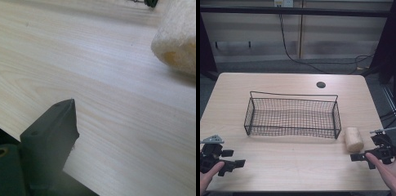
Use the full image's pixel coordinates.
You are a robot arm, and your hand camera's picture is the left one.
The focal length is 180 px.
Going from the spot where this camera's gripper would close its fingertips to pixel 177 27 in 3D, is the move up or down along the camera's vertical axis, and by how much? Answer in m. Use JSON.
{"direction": "up", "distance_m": 0.049}

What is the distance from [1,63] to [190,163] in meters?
0.29

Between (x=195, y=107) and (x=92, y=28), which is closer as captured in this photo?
(x=195, y=107)

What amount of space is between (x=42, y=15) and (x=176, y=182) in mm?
261

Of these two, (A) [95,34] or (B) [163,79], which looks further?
(A) [95,34]

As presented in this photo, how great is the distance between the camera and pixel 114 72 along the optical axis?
7.38 inches

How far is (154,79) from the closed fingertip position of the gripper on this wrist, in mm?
66

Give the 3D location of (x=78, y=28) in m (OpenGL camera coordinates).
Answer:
(-0.022, 0.084, -0.220)

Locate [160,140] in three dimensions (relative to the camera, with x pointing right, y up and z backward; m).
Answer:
(0.057, -0.039, -0.155)

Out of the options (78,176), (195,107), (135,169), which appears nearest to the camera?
(195,107)

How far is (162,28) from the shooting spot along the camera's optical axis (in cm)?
11.1

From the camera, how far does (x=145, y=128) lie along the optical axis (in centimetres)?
16.4

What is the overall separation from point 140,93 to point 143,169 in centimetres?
7.2

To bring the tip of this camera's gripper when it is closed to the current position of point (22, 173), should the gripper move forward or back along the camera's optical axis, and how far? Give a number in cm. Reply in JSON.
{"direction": "back", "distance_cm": 5.4}

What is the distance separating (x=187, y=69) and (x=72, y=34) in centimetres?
14.6

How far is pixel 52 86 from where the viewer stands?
23.1 cm

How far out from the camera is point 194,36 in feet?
0.30

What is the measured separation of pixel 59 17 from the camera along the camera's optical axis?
239 mm

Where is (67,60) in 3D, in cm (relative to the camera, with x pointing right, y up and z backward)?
(-3.6, 4.5, -22.3)

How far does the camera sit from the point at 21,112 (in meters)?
0.26

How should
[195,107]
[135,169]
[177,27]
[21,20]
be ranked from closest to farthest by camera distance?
[177,27] → [195,107] → [135,169] → [21,20]

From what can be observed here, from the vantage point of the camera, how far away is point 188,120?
0.474 ft

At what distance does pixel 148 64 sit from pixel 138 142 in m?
0.08

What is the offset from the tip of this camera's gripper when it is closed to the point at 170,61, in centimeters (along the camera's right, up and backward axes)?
(3.0, 3.5, -2.2)

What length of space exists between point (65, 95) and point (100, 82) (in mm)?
48

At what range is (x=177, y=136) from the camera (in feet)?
0.48
